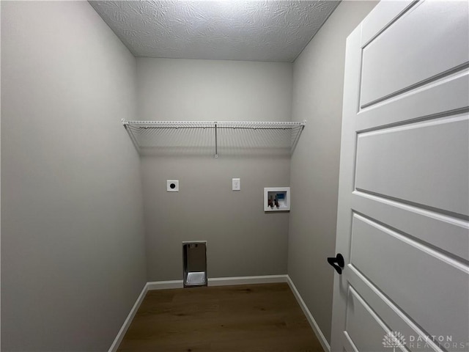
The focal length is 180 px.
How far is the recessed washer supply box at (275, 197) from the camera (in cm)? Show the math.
Edges: (263, 199), (290, 199)
Physical span ≈ 30.1 cm
Span in pixels = 290 − 263 = 27 px
Depth = focal length × physical span ÷ span in pixels = 180 × 30.1 ÷ 27 = 200.7 cm
